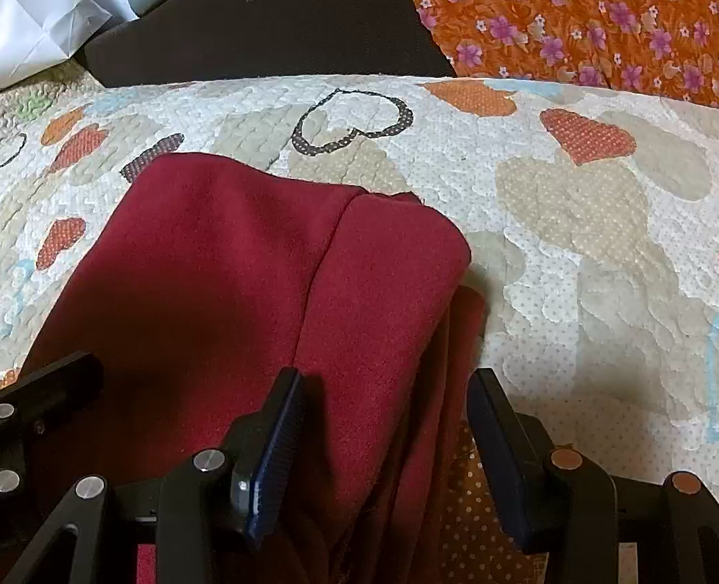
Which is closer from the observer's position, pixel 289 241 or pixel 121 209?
pixel 289 241

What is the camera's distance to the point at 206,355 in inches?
5.64

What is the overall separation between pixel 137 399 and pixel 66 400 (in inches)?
1.11

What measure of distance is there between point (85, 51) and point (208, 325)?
761mm

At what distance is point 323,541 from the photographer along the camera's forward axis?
99mm

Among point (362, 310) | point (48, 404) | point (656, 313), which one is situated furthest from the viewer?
point (656, 313)

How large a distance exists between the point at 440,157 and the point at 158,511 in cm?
29.1

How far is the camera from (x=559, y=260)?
0.750 feet

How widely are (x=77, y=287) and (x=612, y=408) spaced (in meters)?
0.258

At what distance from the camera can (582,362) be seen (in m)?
0.188

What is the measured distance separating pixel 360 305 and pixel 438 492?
74mm

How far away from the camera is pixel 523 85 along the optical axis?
0.388 m

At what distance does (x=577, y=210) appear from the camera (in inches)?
9.92

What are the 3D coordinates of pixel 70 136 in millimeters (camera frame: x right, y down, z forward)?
(-390, -201, 435)

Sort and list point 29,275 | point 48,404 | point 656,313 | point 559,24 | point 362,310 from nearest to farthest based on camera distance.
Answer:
point 48,404 → point 362,310 → point 656,313 → point 29,275 → point 559,24

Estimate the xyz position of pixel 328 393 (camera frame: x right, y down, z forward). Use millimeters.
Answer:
(-10, 31, 126)

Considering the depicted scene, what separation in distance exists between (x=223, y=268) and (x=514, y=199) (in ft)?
0.635

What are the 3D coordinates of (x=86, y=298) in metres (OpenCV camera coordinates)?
(-0.121, 0.004, 0.159)

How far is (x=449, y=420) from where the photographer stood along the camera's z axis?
6.06 inches

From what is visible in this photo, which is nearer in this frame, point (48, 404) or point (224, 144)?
point (48, 404)

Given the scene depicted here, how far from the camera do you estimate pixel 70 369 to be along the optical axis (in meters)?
0.113

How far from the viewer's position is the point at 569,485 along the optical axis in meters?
0.065
